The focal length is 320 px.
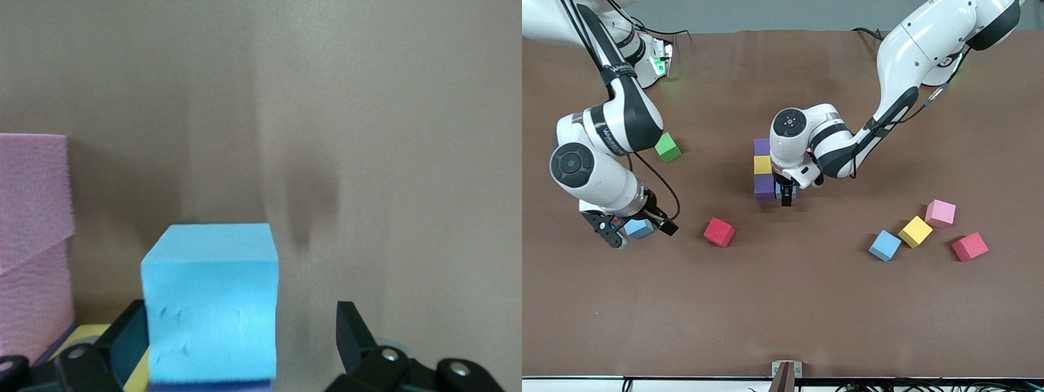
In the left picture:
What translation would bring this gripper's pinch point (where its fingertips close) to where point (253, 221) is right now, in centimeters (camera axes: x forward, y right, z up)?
(2.8, 0.4, 4.9)

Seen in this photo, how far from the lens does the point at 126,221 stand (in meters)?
0.19

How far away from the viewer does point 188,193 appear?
18.8 cm

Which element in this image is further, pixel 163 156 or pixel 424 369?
pixel 163 156

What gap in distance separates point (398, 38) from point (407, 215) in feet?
0.34

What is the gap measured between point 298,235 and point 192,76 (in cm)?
11.0

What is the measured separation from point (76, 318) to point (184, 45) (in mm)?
182

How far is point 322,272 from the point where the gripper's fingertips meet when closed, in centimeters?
6.1

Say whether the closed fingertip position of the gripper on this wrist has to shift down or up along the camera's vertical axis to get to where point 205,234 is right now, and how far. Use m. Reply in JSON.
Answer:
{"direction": "up", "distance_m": 0.044}

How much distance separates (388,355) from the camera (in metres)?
0.10

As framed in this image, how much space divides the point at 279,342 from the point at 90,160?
16.4 centimetres

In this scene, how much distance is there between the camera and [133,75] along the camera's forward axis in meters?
0.17

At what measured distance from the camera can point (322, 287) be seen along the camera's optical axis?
0.662ft

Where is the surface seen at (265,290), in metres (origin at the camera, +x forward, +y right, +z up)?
(0.137, 0.001, -0.039)

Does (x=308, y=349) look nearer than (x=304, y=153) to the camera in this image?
No

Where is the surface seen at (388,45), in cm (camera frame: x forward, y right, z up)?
(17.5, 7.0, 8.6)

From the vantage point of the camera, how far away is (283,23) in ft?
0.56

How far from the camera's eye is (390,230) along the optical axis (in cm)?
19.5

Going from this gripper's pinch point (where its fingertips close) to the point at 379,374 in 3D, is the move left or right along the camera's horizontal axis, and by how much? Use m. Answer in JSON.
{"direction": "right", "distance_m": 0.045}

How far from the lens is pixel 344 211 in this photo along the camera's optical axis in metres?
0.19

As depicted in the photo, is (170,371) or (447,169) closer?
(170,371)

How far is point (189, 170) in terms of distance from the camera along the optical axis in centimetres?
18.5

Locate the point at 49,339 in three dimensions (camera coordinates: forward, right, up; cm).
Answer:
(18.1, -12.4, -8.1)

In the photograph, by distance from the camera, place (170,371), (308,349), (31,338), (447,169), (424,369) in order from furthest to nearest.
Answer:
(308,349)
(447,169)
(31,338)
(170,371)
(424,369)

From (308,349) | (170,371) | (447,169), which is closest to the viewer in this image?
(170,371)

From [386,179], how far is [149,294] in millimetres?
143

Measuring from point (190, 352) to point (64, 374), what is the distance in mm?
56
